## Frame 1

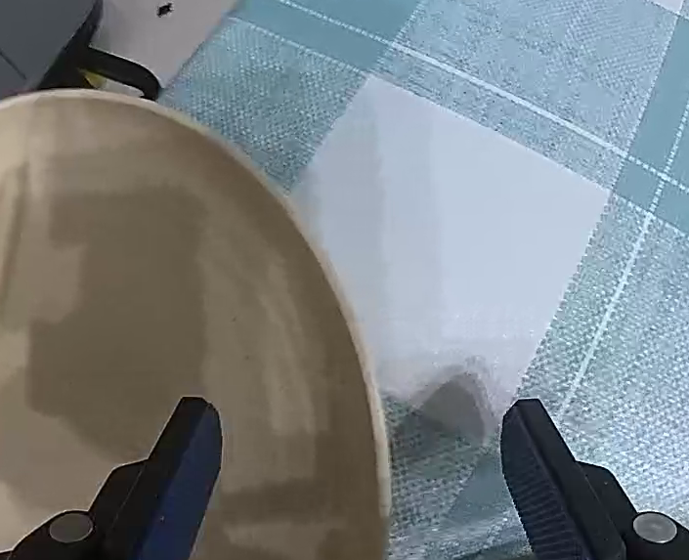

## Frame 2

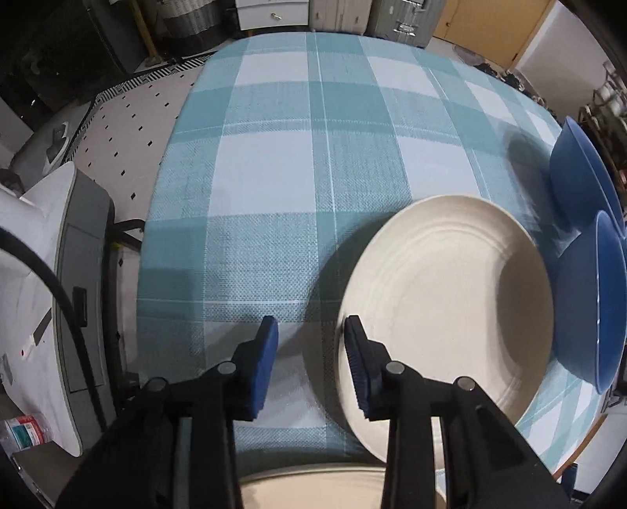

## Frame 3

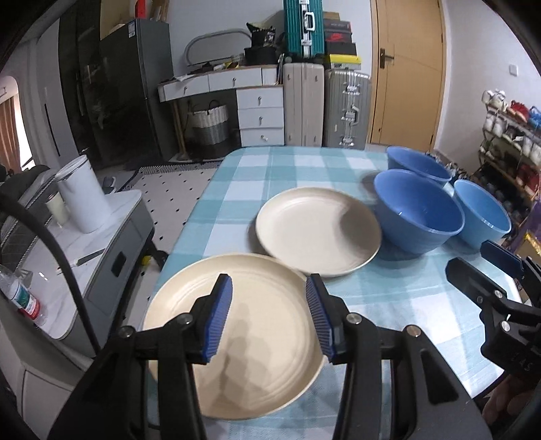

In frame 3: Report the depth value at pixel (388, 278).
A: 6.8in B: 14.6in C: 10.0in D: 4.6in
C
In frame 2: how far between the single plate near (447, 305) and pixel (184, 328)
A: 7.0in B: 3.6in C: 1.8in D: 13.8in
A
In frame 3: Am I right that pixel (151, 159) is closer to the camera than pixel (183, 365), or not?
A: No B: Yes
A
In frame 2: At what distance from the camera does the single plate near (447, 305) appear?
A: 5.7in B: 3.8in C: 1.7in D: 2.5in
A
